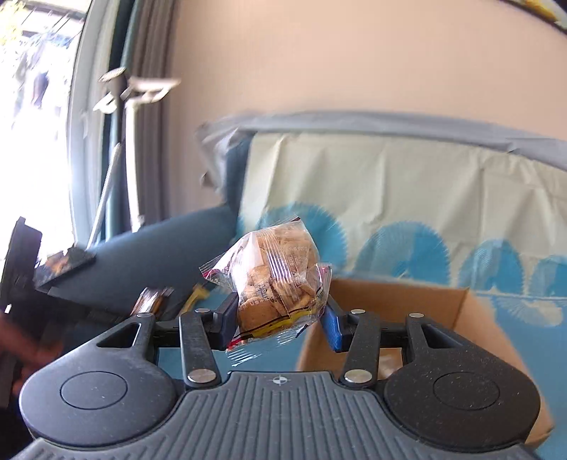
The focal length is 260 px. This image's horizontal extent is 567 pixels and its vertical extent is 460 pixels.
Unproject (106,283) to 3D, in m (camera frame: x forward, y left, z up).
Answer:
(0.358, 0.282, -0.075)

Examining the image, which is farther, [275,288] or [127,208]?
[127,208]

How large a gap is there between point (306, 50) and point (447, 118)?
56.4 cm

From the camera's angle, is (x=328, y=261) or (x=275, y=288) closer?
(x=275, y=288)

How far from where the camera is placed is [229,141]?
814mm

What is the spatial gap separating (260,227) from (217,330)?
62.1 cm

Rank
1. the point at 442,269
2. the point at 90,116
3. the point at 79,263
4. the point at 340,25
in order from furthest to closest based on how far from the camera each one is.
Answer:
the point at 90,116
the point at 340,25
the point at 442,269
the point at 79,263

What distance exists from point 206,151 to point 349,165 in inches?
19.50

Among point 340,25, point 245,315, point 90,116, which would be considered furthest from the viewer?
point 90,116

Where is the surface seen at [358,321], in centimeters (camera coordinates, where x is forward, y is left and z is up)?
(9.1, -2.8, -3.1)

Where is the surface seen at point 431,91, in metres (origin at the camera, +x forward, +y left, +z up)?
(0.715, -0.526, 0.512)

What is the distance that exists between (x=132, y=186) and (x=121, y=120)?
0.24 metres

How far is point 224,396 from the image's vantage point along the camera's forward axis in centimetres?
5.0

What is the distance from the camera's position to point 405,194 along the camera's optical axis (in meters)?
0.66

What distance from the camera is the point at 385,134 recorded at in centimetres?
68.8

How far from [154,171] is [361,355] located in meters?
1.15

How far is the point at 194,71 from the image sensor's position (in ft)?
3.10

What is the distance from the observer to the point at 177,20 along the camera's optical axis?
0.89m

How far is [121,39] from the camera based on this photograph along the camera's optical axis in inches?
26.75

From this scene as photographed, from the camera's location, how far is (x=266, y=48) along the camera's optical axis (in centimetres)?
84.5

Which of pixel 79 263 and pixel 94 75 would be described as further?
pixel 94 75

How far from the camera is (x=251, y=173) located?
2.560 ft
